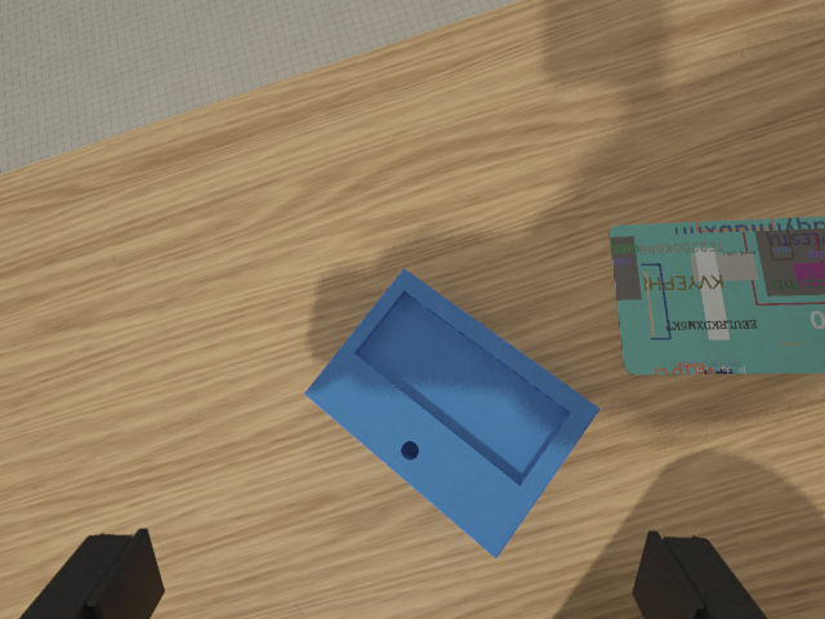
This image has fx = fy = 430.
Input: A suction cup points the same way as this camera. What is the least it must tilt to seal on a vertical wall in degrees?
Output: 75°.
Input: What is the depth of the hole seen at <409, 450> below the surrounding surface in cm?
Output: 0.8 centimetres.
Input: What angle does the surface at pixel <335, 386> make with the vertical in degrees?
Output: 90°.
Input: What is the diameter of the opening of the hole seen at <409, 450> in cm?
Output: 0.6 centimetres.
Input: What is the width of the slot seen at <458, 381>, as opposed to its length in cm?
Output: 2.7 centimetres.
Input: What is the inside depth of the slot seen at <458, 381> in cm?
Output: 0.4 centimetres.
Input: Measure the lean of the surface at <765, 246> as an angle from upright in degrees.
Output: 90°.
